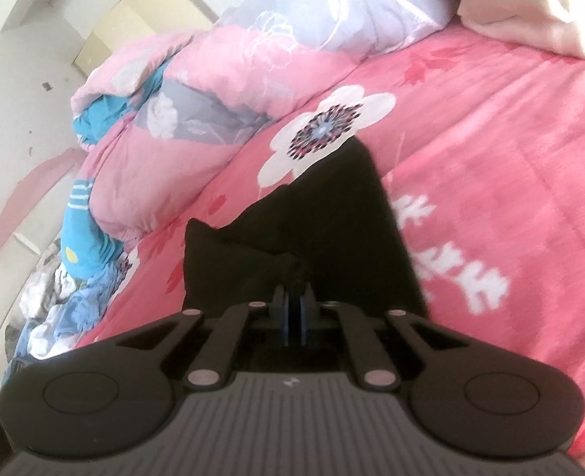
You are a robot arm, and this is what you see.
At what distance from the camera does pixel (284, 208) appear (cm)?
31.0 cm
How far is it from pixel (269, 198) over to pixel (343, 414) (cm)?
33.1 cm
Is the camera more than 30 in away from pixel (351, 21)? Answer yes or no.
no
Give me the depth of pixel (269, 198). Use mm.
368 mm
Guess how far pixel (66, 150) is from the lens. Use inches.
56.1 in
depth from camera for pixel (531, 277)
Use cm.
12.5 cm
